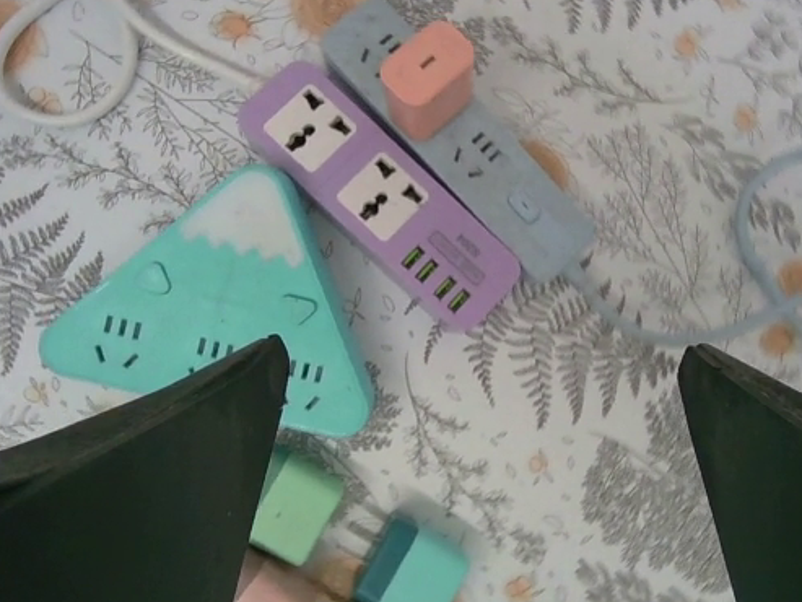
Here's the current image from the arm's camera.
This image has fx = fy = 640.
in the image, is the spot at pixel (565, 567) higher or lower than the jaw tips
lower
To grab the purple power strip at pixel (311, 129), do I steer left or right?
left
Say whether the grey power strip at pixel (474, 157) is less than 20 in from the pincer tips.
yep
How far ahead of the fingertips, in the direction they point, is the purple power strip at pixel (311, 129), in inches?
7.2
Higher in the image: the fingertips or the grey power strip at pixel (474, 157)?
the grey power strip at pixel (474, 157)
